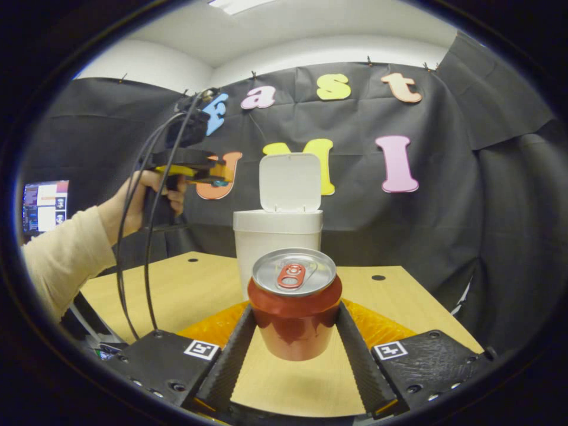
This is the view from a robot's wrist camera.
1. is the surface at [379, 247] closer than 99 centimeters to the camera
Yes.
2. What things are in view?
A drink can, a white bin with its lid up, a table, colorful letters on a black curtain, a screen, and a hand holding a device with cables.
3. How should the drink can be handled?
Grip gently and keep it upright
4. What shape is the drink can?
A cylinder
5. Need depth of the red pop can at [294, 310] from the camera. Answer in cm. Answer in a sentence.
The red pop can at [294, 310] lies at roughly 9.6 centimeters from the camera.
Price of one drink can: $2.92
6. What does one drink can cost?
$2.92
7. For my depth test, please say which of the bin at [277, 239] and the wooden desktop at [184, 290] is the farther object. Answer in a sentence.
Comparing the wooden desktop at [184, 290] and the bin at [277, 239], the more distant object is the wooden desktop.
